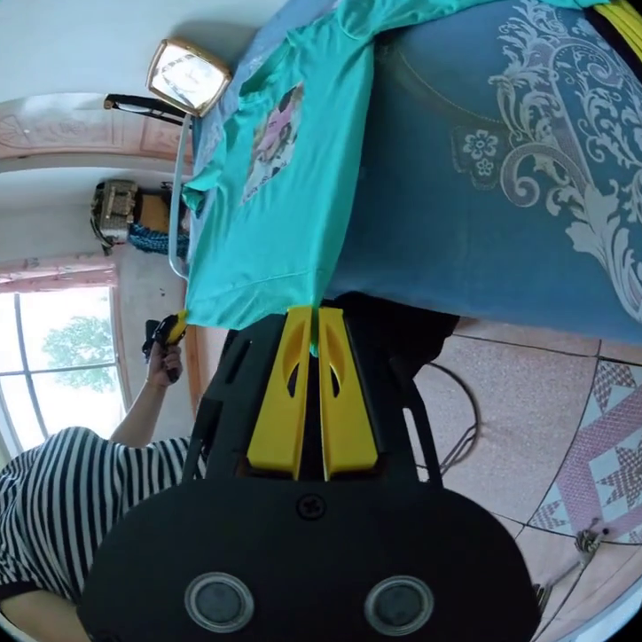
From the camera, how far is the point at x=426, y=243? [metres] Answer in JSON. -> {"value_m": 0.29}
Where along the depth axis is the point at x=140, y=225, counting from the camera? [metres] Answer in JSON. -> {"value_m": 2.16}
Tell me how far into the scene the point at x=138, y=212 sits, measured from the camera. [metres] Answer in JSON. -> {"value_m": 2.12}
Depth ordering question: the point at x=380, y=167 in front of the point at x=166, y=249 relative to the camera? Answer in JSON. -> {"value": true}
